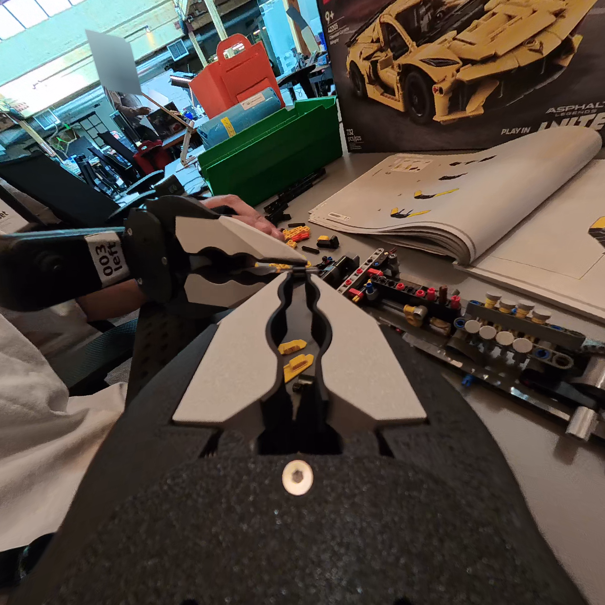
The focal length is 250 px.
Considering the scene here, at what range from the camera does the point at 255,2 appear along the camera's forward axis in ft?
15.682

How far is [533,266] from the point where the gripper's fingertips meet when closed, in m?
0.190

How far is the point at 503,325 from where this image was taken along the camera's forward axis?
15.6cm

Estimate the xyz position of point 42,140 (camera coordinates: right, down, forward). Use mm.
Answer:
(-4671, -2920, 4563)

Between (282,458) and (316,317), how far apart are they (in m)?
0.058

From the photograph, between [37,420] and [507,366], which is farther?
[37,420]

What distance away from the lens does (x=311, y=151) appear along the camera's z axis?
50.8cm

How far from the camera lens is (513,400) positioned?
0.151 m

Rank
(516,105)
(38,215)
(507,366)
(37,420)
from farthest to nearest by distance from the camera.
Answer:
(38,215)
(516,105)
(37,420)
(507,366)

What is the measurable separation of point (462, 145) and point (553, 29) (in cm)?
12.8

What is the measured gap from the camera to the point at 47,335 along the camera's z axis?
0.347 meters

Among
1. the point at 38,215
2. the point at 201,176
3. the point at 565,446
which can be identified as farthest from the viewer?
the point at 38,215

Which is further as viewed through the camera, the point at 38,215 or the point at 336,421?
the point at 38,215

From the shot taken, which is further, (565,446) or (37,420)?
(37,420)

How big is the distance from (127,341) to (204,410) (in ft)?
1.345

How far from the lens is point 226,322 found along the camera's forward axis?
9.7 cm

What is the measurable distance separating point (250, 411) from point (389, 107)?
510 mm

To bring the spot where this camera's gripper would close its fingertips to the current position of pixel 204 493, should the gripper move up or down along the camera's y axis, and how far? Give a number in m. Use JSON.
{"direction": "down", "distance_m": 0.051}

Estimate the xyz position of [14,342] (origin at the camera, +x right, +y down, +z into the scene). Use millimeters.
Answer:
(-280, 38, 247)

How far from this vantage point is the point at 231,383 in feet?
0.240

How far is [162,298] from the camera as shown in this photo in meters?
0.211

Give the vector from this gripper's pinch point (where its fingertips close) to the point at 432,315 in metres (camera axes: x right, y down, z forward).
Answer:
(0.098, 0.025, 0.036)

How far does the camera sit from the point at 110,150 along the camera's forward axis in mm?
3811

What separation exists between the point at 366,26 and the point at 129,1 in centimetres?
662.7

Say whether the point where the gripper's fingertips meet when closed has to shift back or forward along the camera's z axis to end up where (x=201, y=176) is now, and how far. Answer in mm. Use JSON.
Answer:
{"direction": "forward", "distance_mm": 781}

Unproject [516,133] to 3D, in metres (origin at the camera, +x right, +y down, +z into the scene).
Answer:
(0.264, -0.208, 0.313)

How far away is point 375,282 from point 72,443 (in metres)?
0.306
